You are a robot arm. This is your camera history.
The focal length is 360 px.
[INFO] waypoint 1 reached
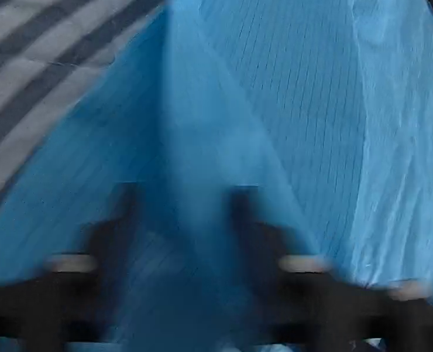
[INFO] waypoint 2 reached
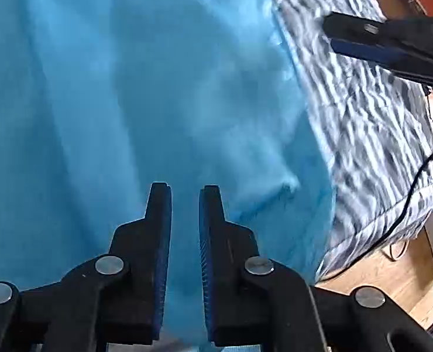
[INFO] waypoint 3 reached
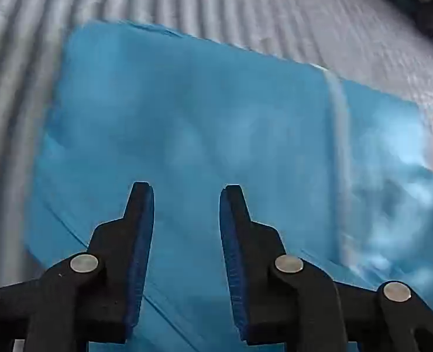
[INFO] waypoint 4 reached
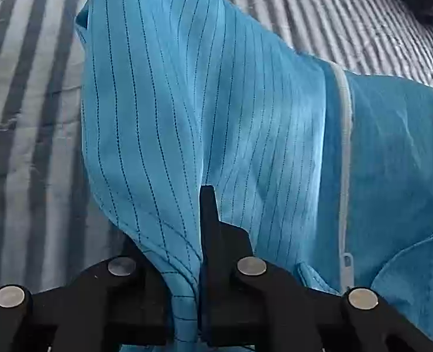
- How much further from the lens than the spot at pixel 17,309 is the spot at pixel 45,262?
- 10.6 centimetres
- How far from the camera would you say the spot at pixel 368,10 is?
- 43.9 centimetres
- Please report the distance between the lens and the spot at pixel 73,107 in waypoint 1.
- 13.9 centimetres
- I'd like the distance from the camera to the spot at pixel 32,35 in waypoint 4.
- 20.3 centimetres
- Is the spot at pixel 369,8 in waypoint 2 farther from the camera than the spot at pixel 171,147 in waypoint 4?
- yes
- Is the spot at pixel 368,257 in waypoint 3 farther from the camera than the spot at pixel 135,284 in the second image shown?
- yes
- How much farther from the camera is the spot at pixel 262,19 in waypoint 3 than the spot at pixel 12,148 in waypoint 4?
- 16.4 centimetres
